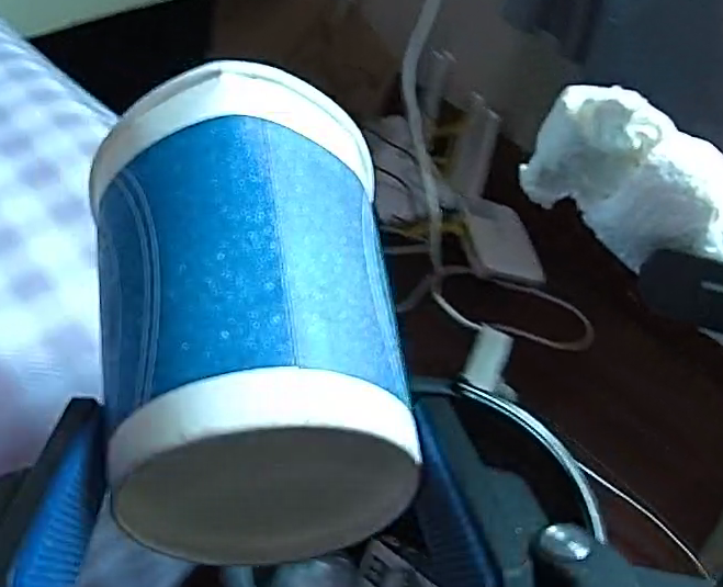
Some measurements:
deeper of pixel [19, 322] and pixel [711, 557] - Pixel [711, 557]
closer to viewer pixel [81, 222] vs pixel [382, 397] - Pixel [382, 397]
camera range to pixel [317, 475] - 0.100 m
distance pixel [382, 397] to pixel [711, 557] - 0.707 m
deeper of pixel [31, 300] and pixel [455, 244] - Pixel [455, 244]
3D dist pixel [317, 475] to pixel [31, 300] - 0.146 m
